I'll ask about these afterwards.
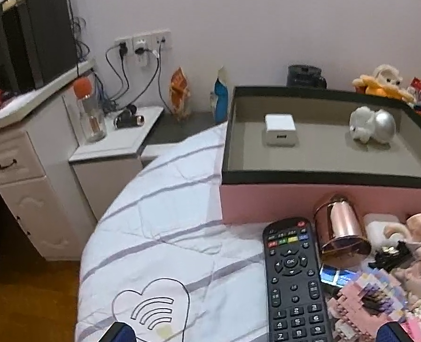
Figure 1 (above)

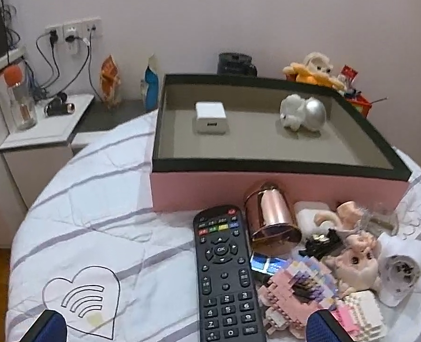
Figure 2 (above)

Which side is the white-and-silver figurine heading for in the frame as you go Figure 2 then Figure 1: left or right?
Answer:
right
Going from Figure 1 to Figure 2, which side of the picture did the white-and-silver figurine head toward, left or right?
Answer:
left
